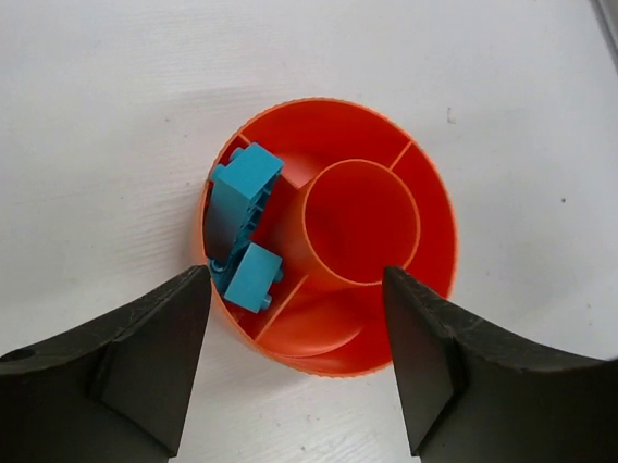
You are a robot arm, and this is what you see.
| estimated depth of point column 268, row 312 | 214 mm |
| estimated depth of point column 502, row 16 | 437 mm |
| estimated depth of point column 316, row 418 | 295 mm |
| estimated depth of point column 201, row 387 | 274 mm |
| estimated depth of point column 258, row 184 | 199 mm |
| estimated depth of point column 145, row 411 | 96 mm |
